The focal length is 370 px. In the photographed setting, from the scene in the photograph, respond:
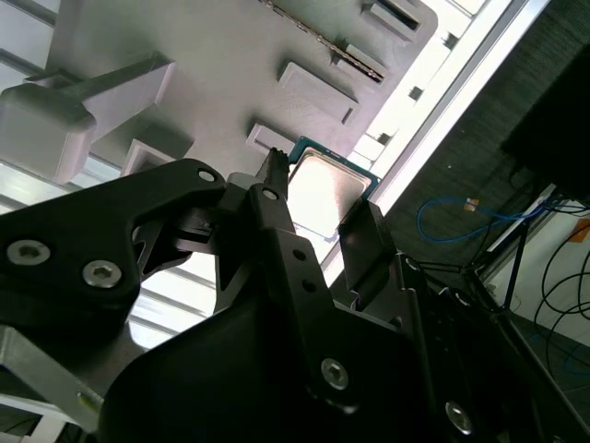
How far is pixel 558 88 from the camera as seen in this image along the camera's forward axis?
1.051 metres

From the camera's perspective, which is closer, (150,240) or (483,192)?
(150,240)

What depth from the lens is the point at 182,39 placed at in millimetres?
243

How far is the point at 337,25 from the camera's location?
0.785 feet

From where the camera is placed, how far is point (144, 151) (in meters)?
0.253

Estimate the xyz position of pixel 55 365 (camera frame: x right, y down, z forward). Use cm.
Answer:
(-4.0, 2.4, 6.0)

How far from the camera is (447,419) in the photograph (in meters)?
0.067

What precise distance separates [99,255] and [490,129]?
128.2 centimetres

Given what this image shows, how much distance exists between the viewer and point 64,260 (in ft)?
0.212

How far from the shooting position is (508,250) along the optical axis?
3.899 feet

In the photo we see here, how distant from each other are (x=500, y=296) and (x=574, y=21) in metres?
0.857

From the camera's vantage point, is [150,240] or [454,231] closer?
[150,240]

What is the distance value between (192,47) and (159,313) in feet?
0.848

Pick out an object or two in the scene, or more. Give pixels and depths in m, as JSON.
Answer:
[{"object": "cpu", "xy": [329, 187], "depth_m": 0.155}, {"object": "grey tray", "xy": [193, 37], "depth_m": 0.242}]

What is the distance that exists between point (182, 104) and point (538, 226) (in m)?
1.232

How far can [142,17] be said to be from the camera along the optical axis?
0.236 m

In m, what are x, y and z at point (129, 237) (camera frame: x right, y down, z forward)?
(-0.035, 0.004, 0.077)
